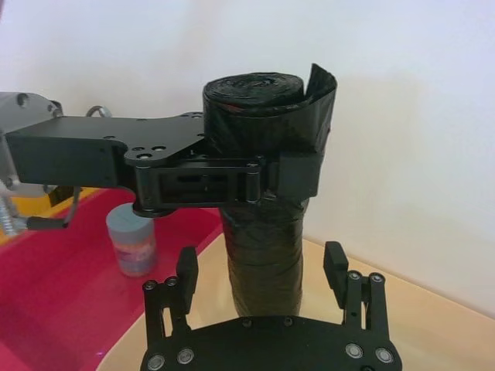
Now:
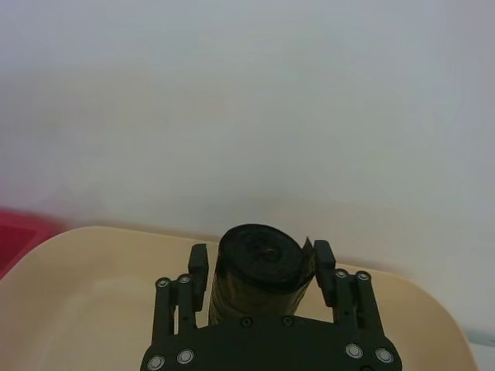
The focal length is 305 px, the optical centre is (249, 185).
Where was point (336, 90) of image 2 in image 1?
out of view
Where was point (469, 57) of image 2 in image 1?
out of view
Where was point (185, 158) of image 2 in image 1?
[363, 193]
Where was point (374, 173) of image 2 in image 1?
out of view
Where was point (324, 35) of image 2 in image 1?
out of view
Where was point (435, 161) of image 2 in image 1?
out of view
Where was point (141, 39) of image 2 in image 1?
[368, 102]
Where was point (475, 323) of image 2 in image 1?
out of view
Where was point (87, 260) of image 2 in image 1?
hidden
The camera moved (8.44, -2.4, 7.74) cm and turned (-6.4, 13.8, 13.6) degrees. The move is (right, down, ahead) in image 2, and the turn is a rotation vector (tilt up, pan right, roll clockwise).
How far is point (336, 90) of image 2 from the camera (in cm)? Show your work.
Same point in image 1: out of view, so can't triangulate
Estimated depth ~ 18.8 cm
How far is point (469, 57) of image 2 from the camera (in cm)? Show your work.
Same point in image 1: out of view, so can't triangulate
Estimated depth ~ 16.3 cm
